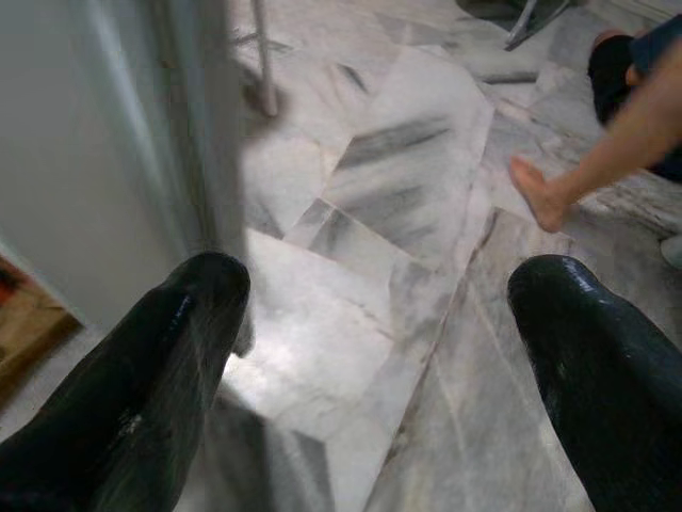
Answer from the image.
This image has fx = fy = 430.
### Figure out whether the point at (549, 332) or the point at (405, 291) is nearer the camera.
point at (549, 332)

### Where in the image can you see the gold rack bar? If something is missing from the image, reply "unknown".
unknown

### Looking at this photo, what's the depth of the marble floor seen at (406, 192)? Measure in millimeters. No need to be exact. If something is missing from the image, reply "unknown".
1005

